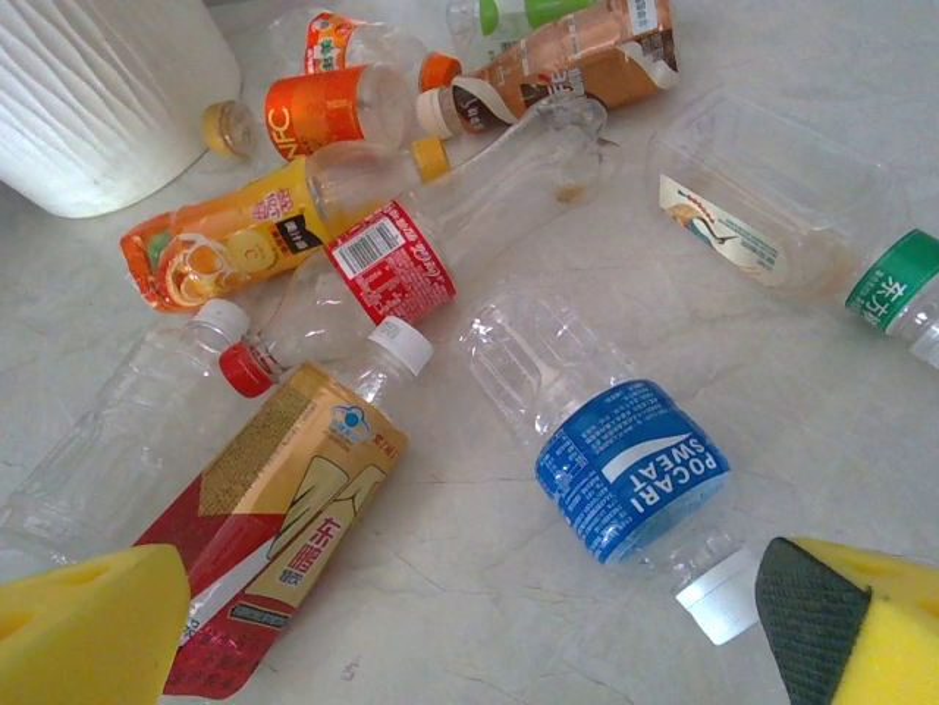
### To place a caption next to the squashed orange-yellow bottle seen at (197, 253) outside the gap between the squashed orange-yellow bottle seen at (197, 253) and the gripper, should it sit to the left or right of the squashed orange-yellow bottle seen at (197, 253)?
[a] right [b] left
b

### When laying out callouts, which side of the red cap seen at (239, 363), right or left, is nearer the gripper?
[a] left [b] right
b

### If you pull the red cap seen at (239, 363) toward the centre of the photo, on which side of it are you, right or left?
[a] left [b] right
b

